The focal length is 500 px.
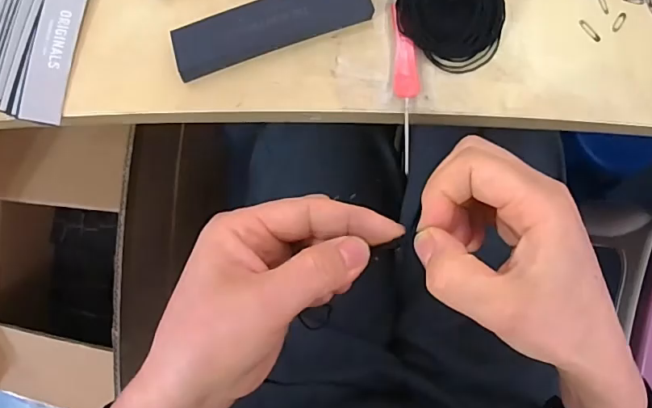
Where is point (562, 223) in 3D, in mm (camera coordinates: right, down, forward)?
(101, 9, 195)

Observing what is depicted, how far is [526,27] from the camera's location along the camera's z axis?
0.287 meters

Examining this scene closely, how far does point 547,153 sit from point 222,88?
0.899 ft

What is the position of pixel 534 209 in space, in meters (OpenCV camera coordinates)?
(0.089, 0.003, 0.198)

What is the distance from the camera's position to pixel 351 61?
294mm

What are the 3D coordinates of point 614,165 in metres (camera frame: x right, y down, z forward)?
(0.526, -0.066, 0.794)

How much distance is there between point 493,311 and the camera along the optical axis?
0.195 meters

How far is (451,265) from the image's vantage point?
0.198m

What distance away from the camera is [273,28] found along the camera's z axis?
0.938 feet

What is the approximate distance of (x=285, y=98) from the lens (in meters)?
0.297

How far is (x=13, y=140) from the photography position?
721mm

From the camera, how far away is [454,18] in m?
0.275

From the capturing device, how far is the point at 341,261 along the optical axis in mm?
215
